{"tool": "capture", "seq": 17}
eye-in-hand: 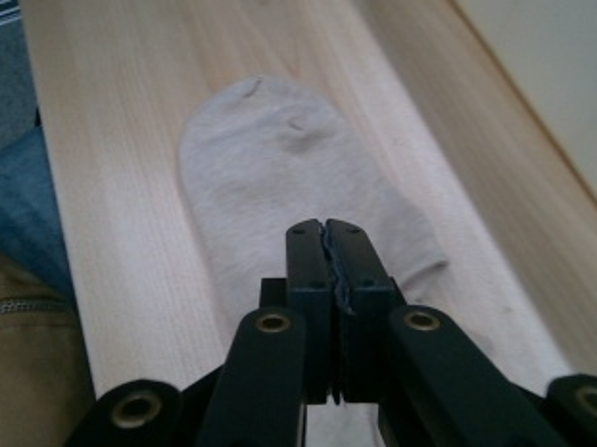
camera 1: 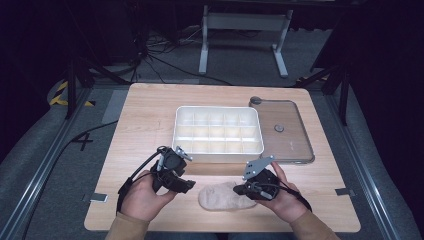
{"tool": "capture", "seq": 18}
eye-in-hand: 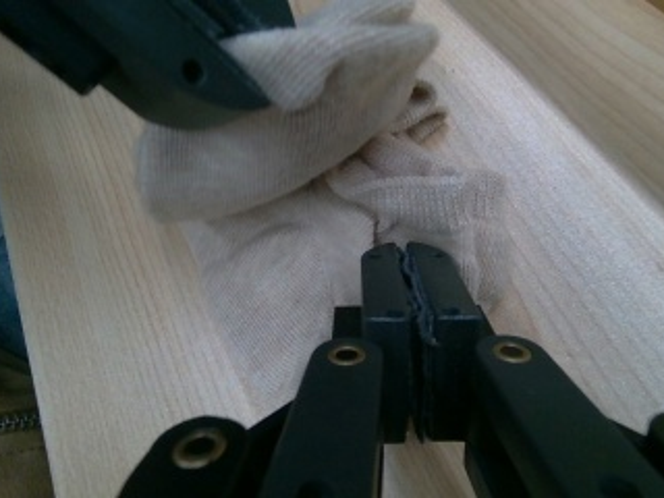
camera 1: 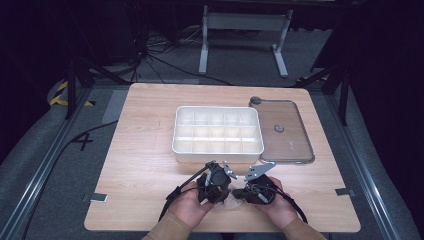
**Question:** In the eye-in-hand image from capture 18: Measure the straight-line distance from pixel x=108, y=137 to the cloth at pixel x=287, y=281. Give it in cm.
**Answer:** Just about 9.8 centimeters.

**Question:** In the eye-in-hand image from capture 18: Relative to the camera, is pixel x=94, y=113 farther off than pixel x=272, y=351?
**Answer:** Yep.

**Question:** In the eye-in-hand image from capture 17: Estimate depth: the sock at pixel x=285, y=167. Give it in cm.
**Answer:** About 18.7 centimeters.

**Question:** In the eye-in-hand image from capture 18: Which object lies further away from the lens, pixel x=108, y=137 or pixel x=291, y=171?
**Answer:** Pixel x=108, y=137, it's more distant.

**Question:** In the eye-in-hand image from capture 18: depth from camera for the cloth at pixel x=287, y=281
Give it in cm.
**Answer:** Roughly 11.5 centimeters from the viewpoint.

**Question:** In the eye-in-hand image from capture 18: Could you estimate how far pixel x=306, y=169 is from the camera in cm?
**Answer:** Pixel x=306, y=169 sits about 10.7 centimeters away.

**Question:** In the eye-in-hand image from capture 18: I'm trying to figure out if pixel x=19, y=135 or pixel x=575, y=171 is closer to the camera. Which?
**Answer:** Pixel x=575, y=171 sits closer.

